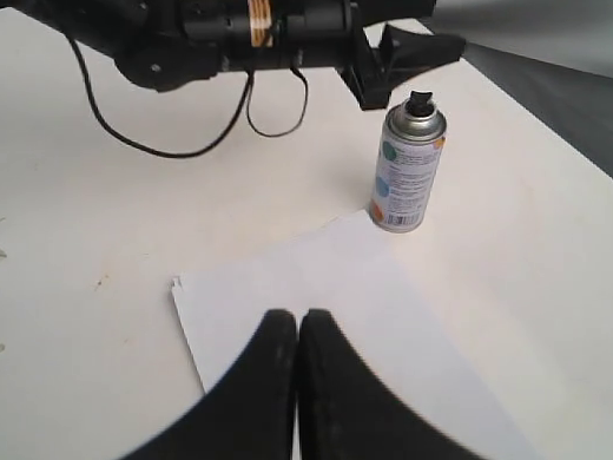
### I'm trying to figure out if the spot at pixel [89, 243] or the spot at pixel [40, 438] is closer to the camera. Which?
1) the spot at pixel [40, 438]
2) the spot at pixel [89, 243]
1

### Can you tell how far the spot at pixel [311, 350] is from the camera?
1) 9.8 centimetres
2) 84.2 centimetres
3) 20.0 centimetres
4) 41.1 centimetres
1

### How far into the scene is the spot at pixel [445, 52], counting from the camera?
1) 47.7 centimetres
2) 105.0 centimetres
3) 21.7 centimetres
4) 9.9 centimetres
1

### I want to know how far the spot at pixel [479, 26] is from the camera.
1) 78.1 centimetres
2) 114.3 centimetres
2

### I want to know how far the spot at pixel [402, 324] is from the spot at pixel [89, 243].
1) 16.1 centimetres
2) 33.8 centimetres
2

### The spot at pixel [574, 113] or the spot at pixel [402, 324]: which one is farther away from the camera?
1) the spot at pixel [574, 113]
2) the spot at pixel [402, 324]
1

### What distance separates the spot at pixel [40, 438] from the spot at pixel [445, 52]?
1) 46.3 centimetres
2) 25.7 centimetres
1

